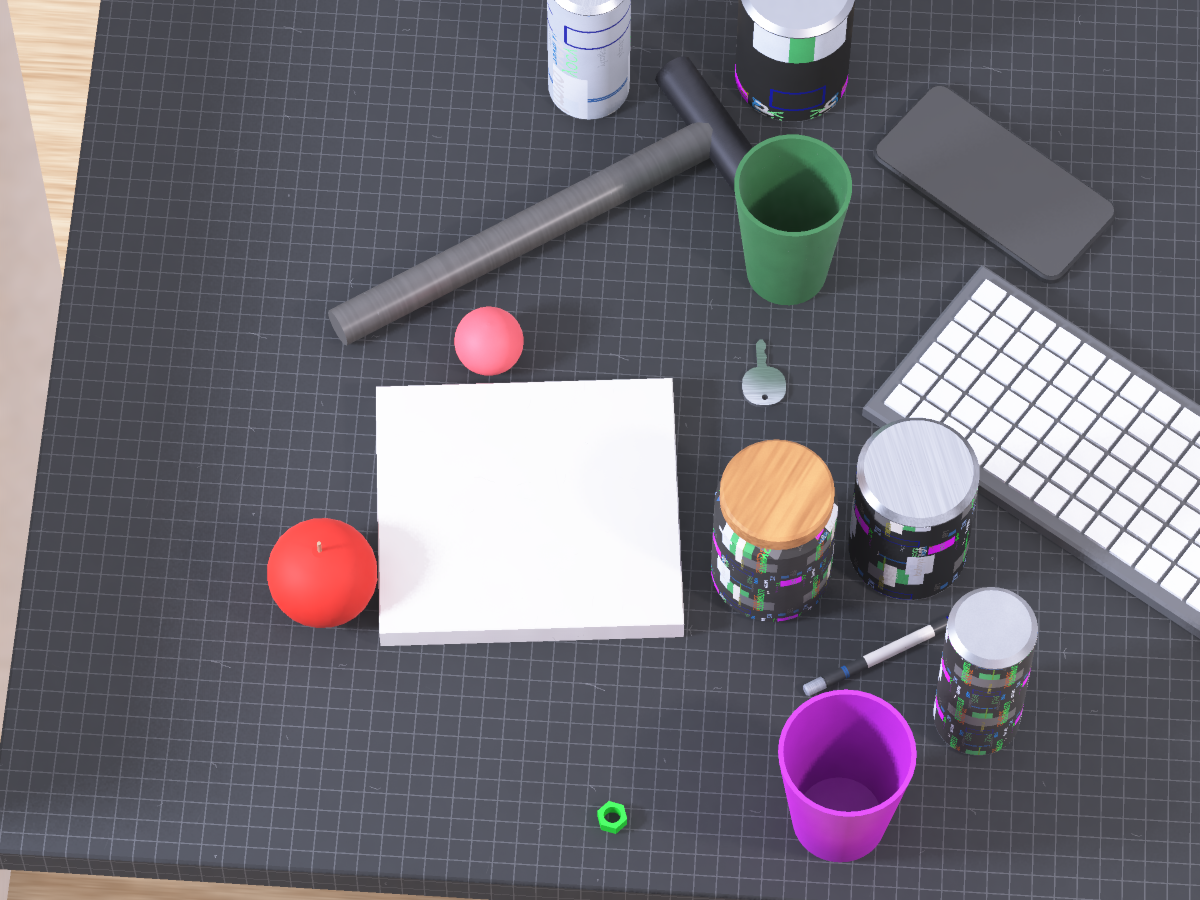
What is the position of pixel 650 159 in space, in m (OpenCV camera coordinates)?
(0.032, -0.187, 3.038)

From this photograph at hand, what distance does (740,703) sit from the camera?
2890 mm

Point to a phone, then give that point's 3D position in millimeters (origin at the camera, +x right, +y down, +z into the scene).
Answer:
(995, 184), at (255, -171, 3050)

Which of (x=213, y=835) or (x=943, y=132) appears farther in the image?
(x=943, y=132)

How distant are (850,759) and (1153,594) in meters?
0.223

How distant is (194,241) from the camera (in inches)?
119.62

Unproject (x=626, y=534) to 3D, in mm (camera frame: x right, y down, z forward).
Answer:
(16, 52, 2921)

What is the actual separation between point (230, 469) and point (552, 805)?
12.00 inches

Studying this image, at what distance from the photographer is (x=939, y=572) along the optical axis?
113.85 inches

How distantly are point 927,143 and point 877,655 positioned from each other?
0.367 metres

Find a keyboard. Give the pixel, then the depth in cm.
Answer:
(1064, 437), 295.6 cm

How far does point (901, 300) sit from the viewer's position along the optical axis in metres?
3.020

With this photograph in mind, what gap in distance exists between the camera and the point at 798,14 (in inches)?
117.67

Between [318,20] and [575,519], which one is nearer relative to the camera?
[575,519]

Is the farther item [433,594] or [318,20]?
[318,20]

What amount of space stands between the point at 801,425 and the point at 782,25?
0.253m

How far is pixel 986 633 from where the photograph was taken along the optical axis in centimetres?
276.5

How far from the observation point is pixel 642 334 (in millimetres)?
3008

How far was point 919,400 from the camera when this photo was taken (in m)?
2.971
